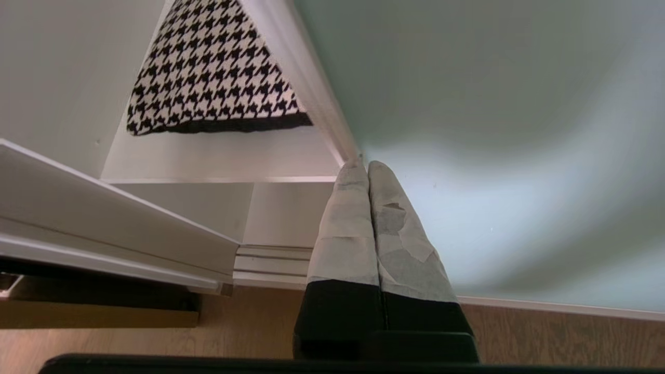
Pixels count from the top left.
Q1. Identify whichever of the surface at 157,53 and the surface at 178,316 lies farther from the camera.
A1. The surface at 178,316.

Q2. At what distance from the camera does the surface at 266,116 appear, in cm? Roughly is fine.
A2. About 41 centimeters.

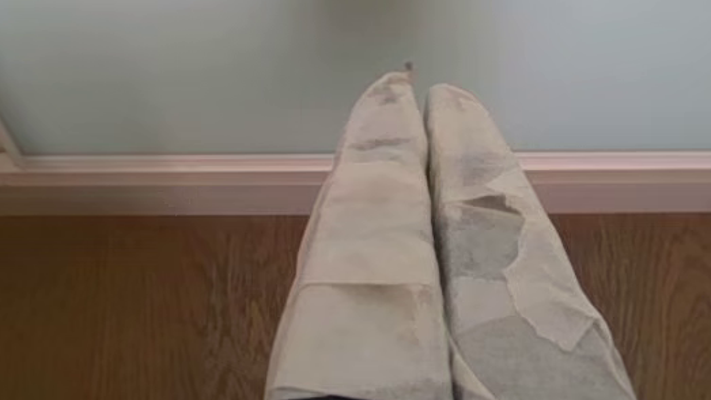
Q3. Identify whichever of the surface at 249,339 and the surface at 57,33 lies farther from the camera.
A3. The surface at 249,339.

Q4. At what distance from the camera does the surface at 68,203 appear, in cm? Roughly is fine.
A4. About 87 centimeters.

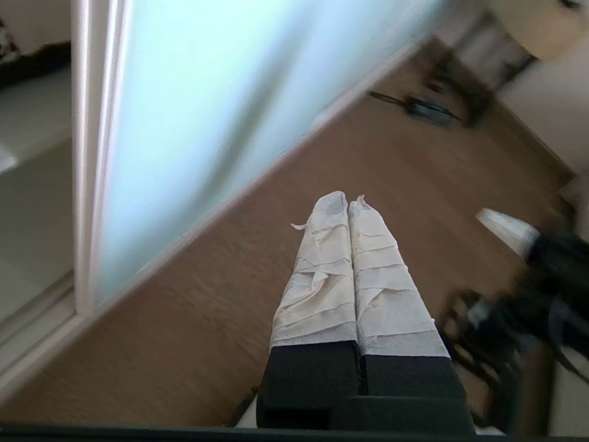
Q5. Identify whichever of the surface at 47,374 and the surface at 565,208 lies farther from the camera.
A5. The surface at 565,208.

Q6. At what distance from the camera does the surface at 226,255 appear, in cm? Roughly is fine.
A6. About 113 centimeters.

